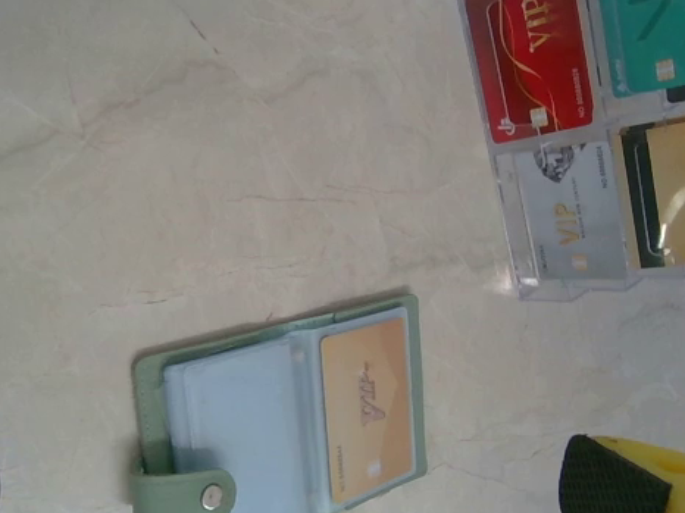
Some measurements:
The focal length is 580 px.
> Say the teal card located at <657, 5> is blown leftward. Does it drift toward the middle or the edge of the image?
The middle
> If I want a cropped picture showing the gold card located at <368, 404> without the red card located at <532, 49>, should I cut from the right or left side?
Right
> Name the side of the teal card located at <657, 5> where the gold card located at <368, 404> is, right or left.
Left
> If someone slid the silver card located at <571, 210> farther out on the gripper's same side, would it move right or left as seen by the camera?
Right
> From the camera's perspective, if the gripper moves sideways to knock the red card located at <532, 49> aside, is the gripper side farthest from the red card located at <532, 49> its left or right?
Left
